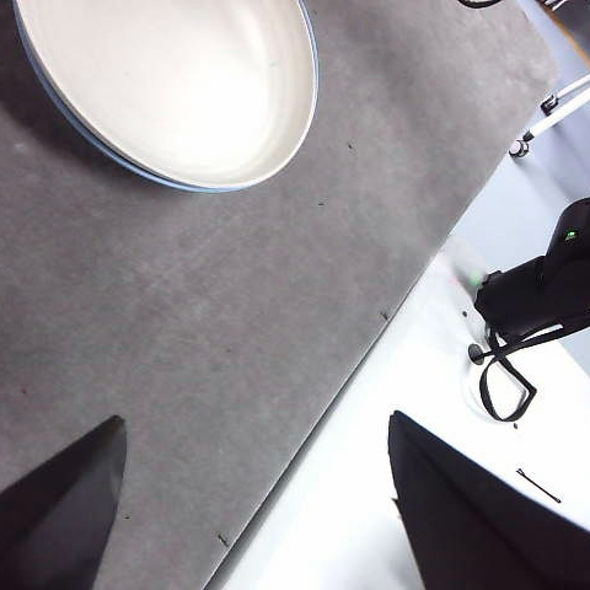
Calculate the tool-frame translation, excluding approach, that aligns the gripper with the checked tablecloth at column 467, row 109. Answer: I don't see any checked tablecloth in this image.
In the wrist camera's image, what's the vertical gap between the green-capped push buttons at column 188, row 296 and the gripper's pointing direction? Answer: No green-capped push buttons in view, so I can't say.
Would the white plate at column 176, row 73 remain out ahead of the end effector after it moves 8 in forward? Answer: Yes
